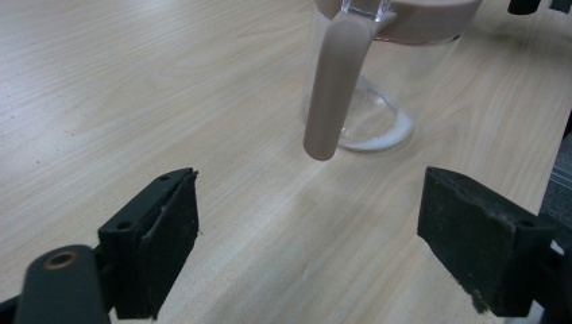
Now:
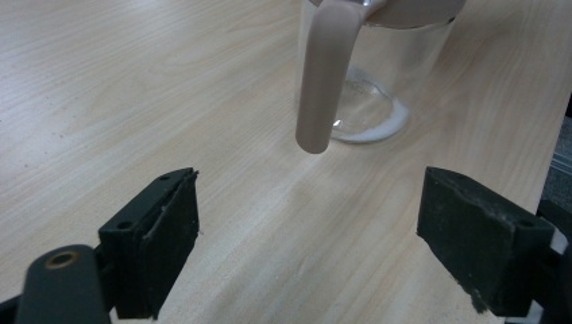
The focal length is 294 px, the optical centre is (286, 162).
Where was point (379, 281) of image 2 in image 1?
[381, 287]
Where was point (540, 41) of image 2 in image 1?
[541, 57]
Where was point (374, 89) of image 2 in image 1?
[379, 99]
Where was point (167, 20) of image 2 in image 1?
[178, 24]
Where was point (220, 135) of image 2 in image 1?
[228, 139]
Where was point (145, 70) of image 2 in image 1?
[155, 72]
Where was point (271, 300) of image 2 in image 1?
[276, 302]
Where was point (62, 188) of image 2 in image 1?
[73, 185]
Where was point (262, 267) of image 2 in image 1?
[267, 270]
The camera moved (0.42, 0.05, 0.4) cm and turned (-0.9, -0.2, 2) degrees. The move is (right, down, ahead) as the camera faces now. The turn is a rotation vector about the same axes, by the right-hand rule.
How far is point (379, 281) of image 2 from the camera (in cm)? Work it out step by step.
Match in image 1: (381, 287)
Lens distortion: small
Corrected for the turn = (381, 287) rotated by (0.9, 0.2, -2) degrees = (386, 278)
Shift in x = 386 - 379 = 7 px, too small to triangulate
Depth ≈ 13.4 cm
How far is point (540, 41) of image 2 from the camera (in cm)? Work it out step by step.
Match in image 1: (541, 57)
Lens distortion: small
Corrected for the turn = (541, 57) rotated by (0.9, 0.2, -2) degrees = (540, 42)
Shift in y = 42 - 41 = 1 px, too small to triangulate
Depth ≈ 27.9 cm
